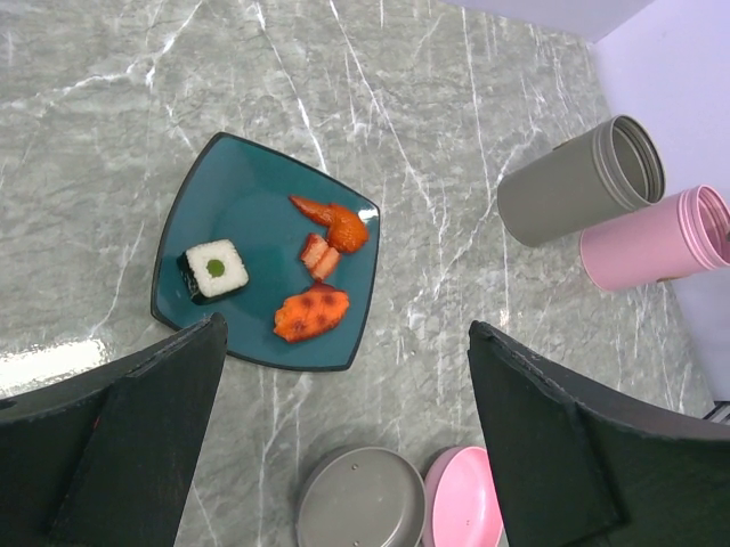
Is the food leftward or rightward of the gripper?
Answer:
Left
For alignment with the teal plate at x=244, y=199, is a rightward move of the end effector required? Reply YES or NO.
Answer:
NO
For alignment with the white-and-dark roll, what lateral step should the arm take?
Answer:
10.8 cm to the left
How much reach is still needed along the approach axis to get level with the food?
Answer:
About 13.3 cm
